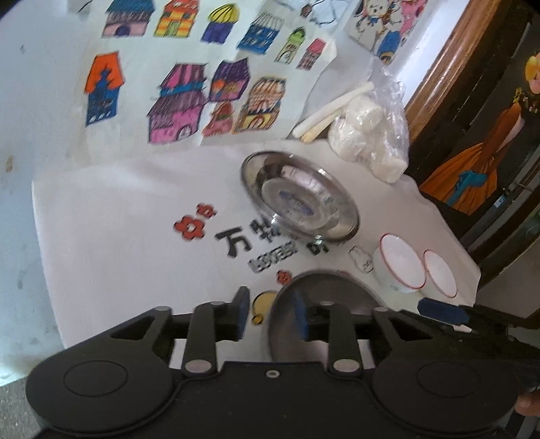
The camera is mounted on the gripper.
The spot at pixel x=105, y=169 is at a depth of 0.243 m.
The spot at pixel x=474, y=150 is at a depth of 0.769 m.
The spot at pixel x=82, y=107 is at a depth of 0.181 m.
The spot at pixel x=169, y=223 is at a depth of 0.238 m.
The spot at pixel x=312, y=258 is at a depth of 0.289 m.
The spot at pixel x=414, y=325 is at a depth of 0.079 m.
